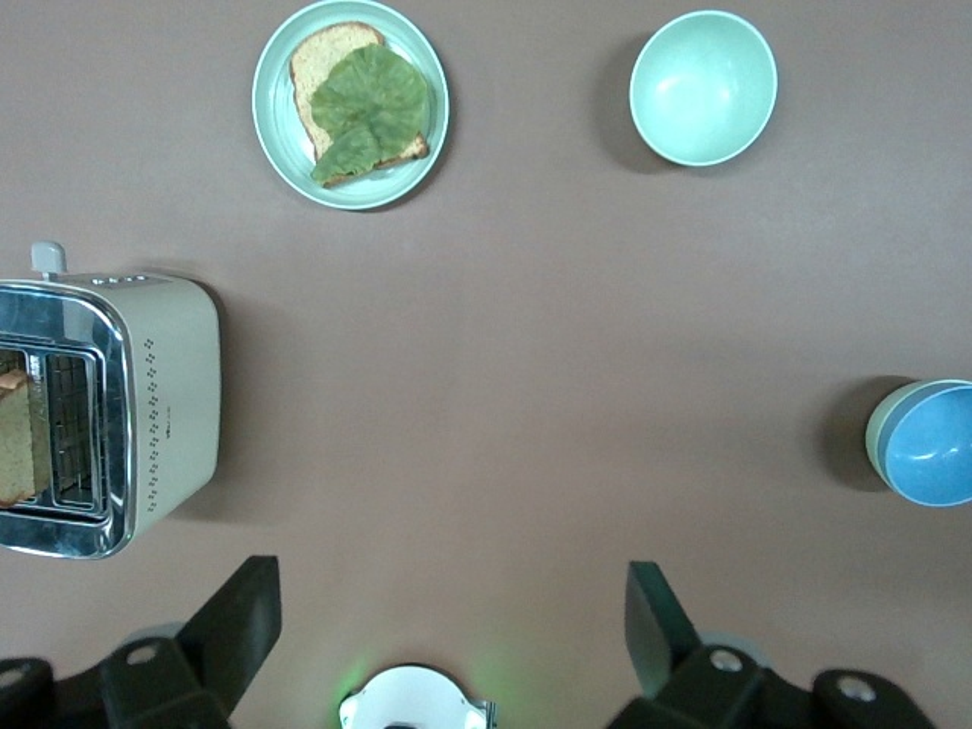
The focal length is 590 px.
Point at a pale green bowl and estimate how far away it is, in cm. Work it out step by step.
Location: (703, 79)
Endpoints: (631, 88), (776, 88)
Apparent size = 776 - 631 = 145 px
Actual size ≈ 13.5 cm
Distance from the camera = focal length · actual size / apparent size = 590 · 13.5 / 145 = 54.9 cm
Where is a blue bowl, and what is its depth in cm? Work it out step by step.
Location: (919, 432)
Endpoints: (918, 383), (918, 503)
Apparent size = 503 - 383 = 120 px
Actual size ≈ 12.9 cm
Distance from the camera = focal length · actual size / apparent size = 590 · 12.9 / 120 = 63.4 cm
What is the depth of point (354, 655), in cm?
74.8
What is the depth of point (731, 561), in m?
0.699
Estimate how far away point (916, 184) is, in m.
0.601
